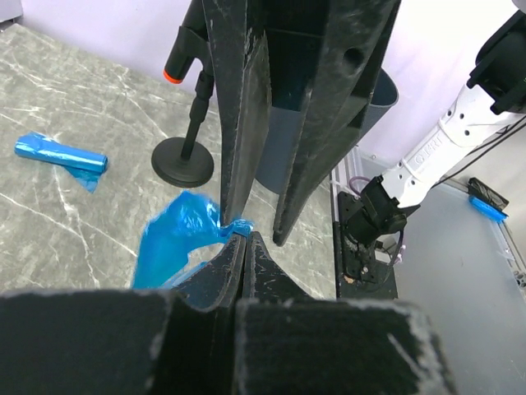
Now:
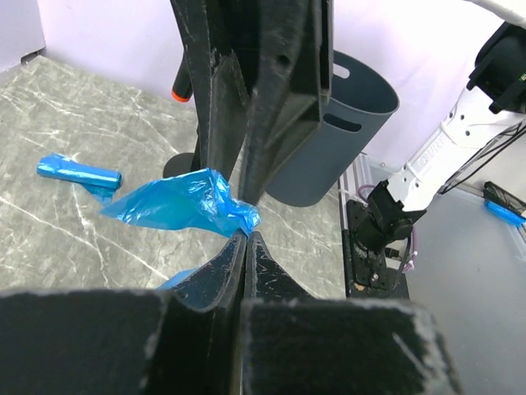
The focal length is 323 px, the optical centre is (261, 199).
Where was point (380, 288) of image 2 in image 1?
[369, 281]
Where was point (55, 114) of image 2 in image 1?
[34, 90]
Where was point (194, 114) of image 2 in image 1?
[184, 97]
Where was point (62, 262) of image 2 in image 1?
[43, 250]
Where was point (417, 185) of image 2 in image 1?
[413, 183]
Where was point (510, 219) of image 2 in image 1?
[492, 215]
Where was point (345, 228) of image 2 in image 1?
[336, 220]
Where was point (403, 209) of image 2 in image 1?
[399, 206]
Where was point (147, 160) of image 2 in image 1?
[135, 144]
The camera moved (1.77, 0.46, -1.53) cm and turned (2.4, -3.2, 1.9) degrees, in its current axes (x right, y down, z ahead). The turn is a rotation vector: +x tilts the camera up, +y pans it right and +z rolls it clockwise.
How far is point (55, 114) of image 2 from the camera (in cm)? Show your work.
In image 1: (34, 90)
Lens distortion: small
Corrected for the turn = (34, 90) rotated by (-2.4, 3.2, -1.9) degrees = (59, 115)
Disparity in x = 59 - 55 = 4 px, too small to triangulate
Depth by eye ≈ 59.5 cm
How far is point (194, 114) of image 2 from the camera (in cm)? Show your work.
In image 1: (184, 97)
Lens distortion: small
Corrected for the turn = (184, 97) rotated by (-2.4, 3.2, -1.9) degrees = (201, 115)
Disparity in x = 201 - 194 = 7 px, too small to triangulate
Depth by eye ≈ 72.7 cm
